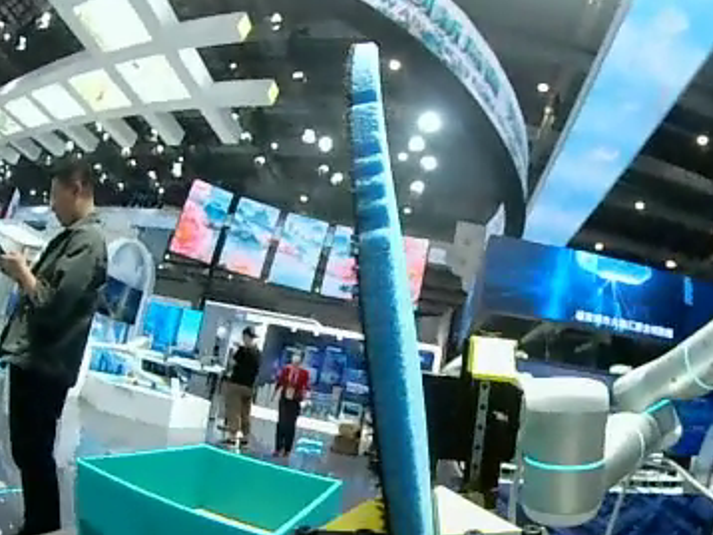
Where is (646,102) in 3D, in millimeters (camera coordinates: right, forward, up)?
(2941, 3511, 1949)

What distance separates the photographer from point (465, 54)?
4.202 m

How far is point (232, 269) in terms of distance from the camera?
271.89 inches

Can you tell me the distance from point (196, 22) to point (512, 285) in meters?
4.855

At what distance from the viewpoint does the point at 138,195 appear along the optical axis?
7526mm

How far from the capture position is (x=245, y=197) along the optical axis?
7291 millimetres

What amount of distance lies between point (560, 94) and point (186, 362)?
21.078ft

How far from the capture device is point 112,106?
585.6 cm

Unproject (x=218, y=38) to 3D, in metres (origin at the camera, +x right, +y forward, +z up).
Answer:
(-1.843, 4.549, 2.893)

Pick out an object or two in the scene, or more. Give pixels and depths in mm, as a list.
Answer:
- insole [385,358]: 61 mm

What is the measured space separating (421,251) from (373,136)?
681.3cm

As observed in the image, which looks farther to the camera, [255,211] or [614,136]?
[255,211]

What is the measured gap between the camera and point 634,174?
4.705m

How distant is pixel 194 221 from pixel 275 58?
3.197m

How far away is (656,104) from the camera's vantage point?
346.7 centimetres

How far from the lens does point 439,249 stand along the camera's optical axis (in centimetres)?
691.7

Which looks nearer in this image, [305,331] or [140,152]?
[305,331]

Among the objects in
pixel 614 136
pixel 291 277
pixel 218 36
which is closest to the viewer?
pixel 614 136
